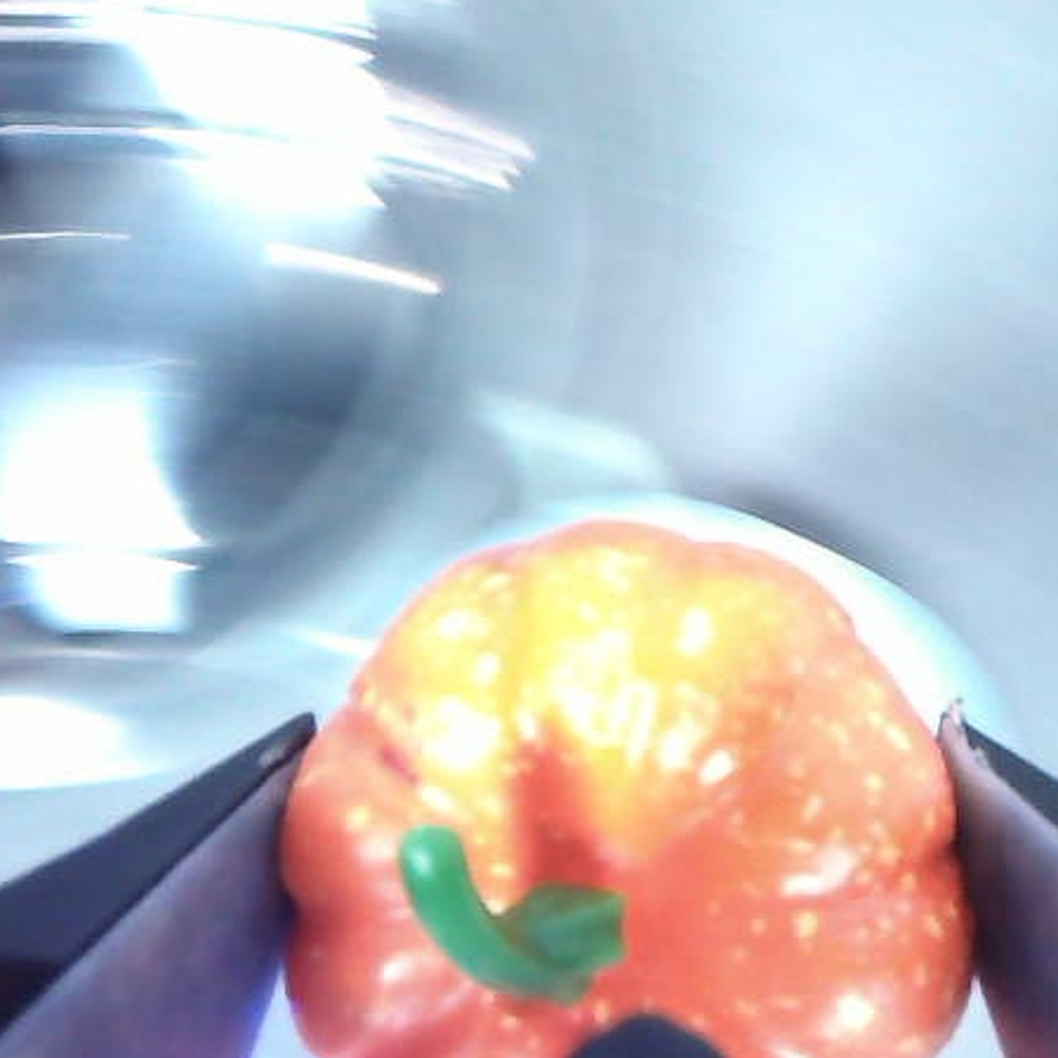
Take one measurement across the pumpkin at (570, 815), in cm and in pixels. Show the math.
Physical size: about 7.0 cm
Edge pixels: (286, 815), (953, 815)
Apparent size = 953 - 286 = 667 px
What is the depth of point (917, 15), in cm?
38.7
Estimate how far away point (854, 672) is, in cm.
11.3
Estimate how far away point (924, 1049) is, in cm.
10.2
